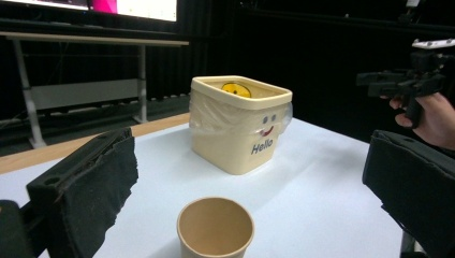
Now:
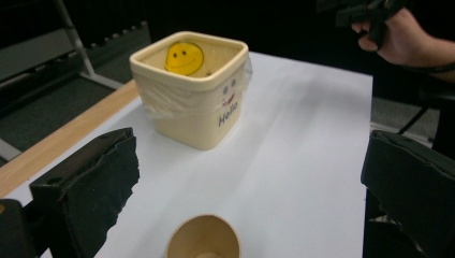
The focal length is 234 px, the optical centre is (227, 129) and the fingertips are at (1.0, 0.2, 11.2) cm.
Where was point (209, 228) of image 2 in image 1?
[224, 218]
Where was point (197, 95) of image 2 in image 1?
[241, 113]
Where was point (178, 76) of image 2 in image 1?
[229, 94]
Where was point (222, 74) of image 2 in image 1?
[266, 102]
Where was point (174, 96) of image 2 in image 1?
[220, 112]
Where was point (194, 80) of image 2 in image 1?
[242, 98]
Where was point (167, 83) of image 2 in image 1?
[218, 99]
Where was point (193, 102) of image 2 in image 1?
[235, 120]
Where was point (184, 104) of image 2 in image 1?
[226, 121]
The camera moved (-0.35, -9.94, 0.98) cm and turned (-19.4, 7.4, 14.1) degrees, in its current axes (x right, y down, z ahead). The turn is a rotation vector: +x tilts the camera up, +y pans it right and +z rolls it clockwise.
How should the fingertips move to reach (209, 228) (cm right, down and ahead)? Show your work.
Same point in image 1: (224, 218)
Lens distortion: small
With the camera's turn undone = (224, 218) rotated by (19.4, -7.4, -14.1) degrees = (206, 137)
Parallax in y = 137 - 228 = -91 px
Pixels from centre = 137 - 129 = 8 px
Depth = (focal length · move down - pixels from centre · move ahead) / parallax = (234 · (-9.94) - 8 · 0.98) / (-91) = (-2325.96 - 7.84) / (-91) = -2333.8 / (-91) = 25.6 cm
Right of the camera = (x - centre x) · depth / focal length = (209 - 227) · 25.6 / 234 = -2.0 cm
Down from the camera = (y - centre y) · depth / focal length = (228 - 129) · 25.6 / 234 = 10.8 cm
Offset = (right, down, depth) - fingertips = (-2.0, 10.8, 25.6) - (1.0, 0.2, 11.2) = (-3.0, 10.6, 14.4) cm
Would the fingertips close on that exact spot? no
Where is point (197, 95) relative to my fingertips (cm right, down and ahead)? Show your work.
Same point in image 1: (241, 113)
Lens distortion: small
With the camera's turn undone = (241, 113) rotated by (19.4, -7.4, -14.1) degrees = (196, 29)
Parallax in y = 29 - 95 = -66 px
Pixels from centre = 29 - 129 = -100 px
Depth = (focal length · move down - pixels from centre · move ahead) / parallax = (234 · (-9.94) - (-100) · 0.98) / (-66) = (-2325.96 - (-98)) / (-66) = -2227.96 / (-66) = 33.8 cm
Right of the camera = (x - centre x) · depth / focal length = (197 - 227) · 33.8 / 234 = -4.3 cm
Down from the camera = (y - centre y) · depth / focal length = (95 - 129) · 33.8 / 234 = -4.9 cm
Offset = (right, down, depth) - fingertips = (-4.3, -4.9, 33.8) - (1.0, 0.2, 11.2) = (-5.3, -5.1, 22.6) cm
Would the fingertips close on that exact spot? no
